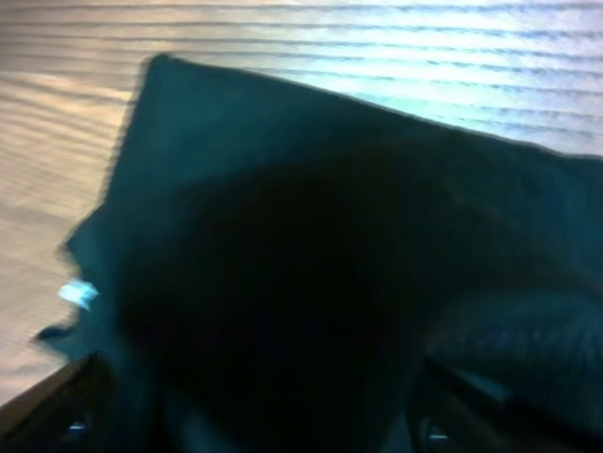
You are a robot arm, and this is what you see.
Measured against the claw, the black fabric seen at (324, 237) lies right.
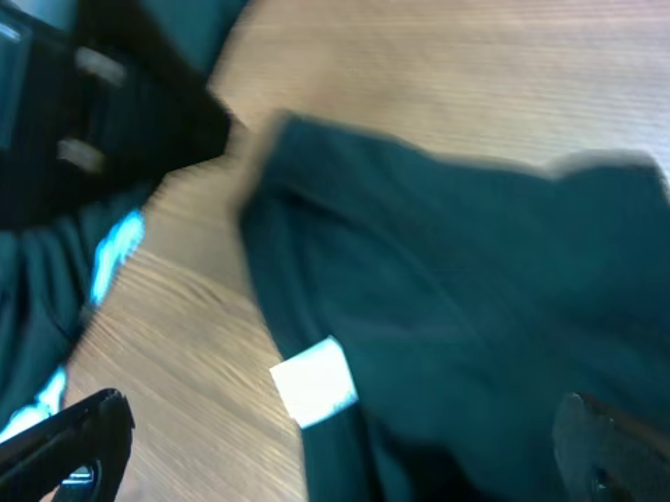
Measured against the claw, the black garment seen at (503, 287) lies right.
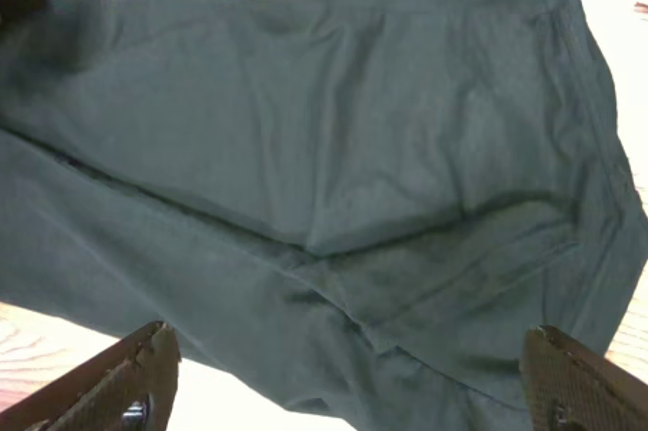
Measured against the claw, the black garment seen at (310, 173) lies left.
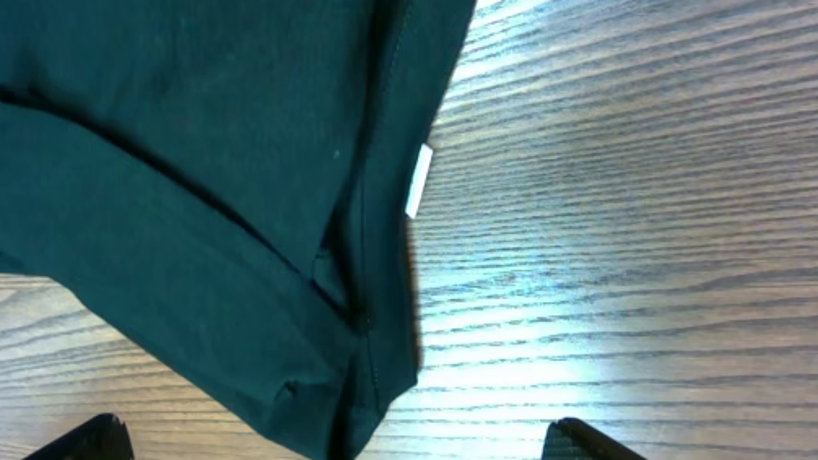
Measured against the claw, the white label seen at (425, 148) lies right.
